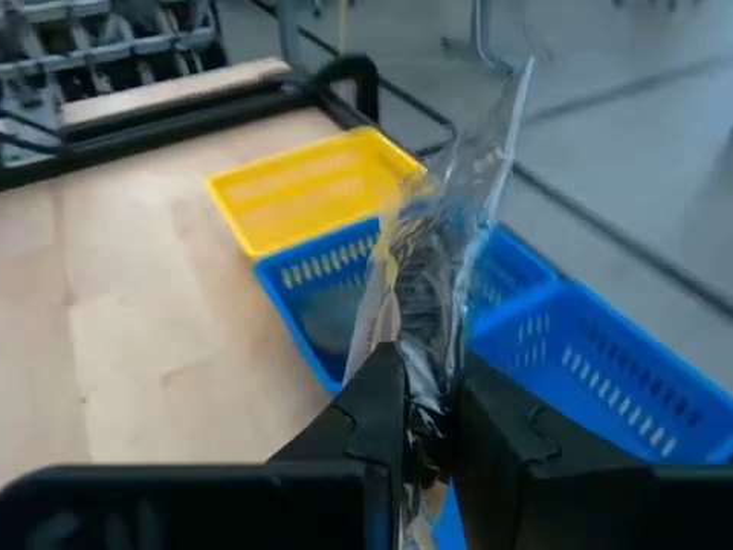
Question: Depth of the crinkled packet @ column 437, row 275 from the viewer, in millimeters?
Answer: 102mm

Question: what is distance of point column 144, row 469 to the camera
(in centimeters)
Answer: 3.5cm

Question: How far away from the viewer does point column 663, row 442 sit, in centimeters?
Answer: 25.6cm

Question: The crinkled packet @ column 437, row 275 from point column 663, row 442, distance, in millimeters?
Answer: 228mm

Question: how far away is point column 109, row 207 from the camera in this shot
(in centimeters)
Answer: 46.0cm

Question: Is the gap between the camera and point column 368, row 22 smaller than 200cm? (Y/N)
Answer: N

